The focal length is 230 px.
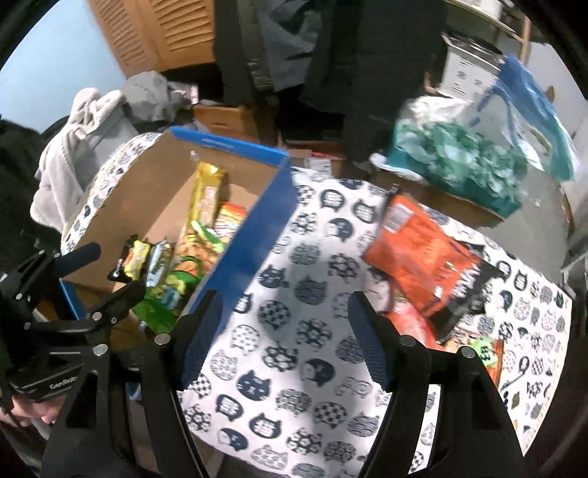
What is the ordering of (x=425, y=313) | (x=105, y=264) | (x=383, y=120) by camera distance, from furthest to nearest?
(x=383, y=120) → (x=105, y=264) → (x=425, y=313)

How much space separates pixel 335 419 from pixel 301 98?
0.648 meters

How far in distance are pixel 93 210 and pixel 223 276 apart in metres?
0.465

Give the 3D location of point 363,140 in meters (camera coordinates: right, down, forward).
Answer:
(0.146, -0.181, 0.378)

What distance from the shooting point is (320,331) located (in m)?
0.246

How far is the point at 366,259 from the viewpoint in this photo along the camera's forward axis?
257 mm

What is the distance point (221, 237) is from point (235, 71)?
48.5 centimetres

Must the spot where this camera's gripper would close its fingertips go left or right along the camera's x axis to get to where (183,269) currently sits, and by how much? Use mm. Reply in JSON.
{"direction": "left", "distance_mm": 98}

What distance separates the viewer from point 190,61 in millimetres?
559

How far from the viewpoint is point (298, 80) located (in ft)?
1.523

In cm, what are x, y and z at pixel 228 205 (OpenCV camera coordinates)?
(-7.3, -4.3, 28.9)

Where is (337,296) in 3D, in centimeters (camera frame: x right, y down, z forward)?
(6.4, 7.0, 26.1)

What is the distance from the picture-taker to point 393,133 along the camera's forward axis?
1.211 feet

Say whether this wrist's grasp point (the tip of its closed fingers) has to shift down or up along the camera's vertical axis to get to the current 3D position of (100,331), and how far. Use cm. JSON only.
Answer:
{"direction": "down", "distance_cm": 1.9}

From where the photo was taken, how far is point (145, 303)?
192 mm

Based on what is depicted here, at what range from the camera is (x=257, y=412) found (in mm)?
206

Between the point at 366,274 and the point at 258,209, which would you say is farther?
the point at 366,274

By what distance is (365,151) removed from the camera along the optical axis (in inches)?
15.79

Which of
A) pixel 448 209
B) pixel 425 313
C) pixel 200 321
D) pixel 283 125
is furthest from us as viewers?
pixel 283 125

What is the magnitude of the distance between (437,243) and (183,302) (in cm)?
24.8

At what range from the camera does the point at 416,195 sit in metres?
0.419

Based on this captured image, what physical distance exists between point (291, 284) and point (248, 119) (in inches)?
27.01

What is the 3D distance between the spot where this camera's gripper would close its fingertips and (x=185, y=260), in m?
0.129

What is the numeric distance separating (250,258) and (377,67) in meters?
0.359

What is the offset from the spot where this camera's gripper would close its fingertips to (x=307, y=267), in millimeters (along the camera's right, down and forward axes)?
(27, 0, 148)
